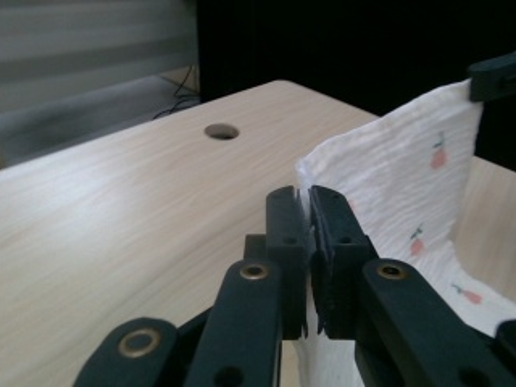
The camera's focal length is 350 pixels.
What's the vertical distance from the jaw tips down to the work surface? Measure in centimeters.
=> The drop is 16.8 centimetres.
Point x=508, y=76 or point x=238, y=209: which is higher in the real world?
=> It's point x=508, y=76.
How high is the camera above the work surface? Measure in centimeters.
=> The camera is at 24.2 centimetres.
